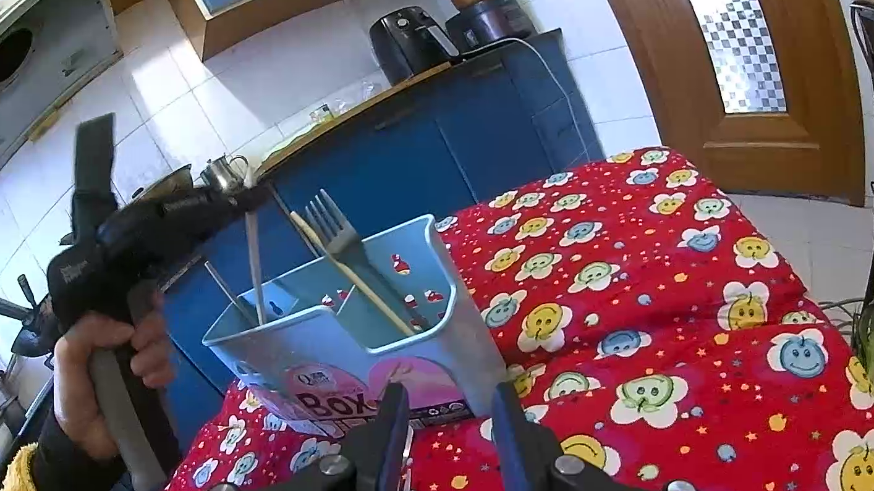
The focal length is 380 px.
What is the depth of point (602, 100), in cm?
128.7
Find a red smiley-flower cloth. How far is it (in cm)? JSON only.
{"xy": [653, 330], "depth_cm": 21.3}
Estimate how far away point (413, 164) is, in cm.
93.6
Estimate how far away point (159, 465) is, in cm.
14.7
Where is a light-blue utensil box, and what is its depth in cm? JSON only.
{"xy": [320, 364], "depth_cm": 20.6}
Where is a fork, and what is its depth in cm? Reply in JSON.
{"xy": [323, 213], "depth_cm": 22.7}
